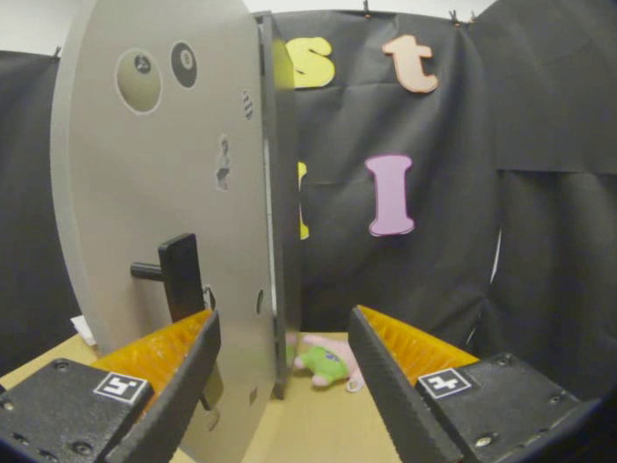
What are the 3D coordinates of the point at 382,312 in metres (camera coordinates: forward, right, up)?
(1.000, 0.281, -0.348)

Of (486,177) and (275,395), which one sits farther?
(486,177)

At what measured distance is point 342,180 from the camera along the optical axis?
0.895 m

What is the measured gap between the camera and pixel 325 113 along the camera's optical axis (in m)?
0.847

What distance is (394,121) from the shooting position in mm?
832

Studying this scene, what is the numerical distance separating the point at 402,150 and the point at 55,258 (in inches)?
57.41

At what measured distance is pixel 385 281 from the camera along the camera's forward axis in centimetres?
96.6

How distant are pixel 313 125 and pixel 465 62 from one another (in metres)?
0.672

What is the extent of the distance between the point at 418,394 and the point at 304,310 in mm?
979

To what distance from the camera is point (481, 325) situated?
2.977ft

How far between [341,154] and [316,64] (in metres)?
0.374

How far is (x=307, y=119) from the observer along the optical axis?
33.60 inches

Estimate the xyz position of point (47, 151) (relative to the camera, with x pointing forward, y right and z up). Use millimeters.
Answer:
(776, -1114, 360)

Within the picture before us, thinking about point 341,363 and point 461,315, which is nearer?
point 341,363

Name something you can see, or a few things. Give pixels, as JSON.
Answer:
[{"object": "black handle", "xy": [180, 275]}, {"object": "light wooden tabletop", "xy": [310, 444]}, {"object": "grey shoe cabinet door", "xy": [160, 172]}]

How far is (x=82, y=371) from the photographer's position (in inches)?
2.47

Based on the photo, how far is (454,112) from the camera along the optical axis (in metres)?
0.793
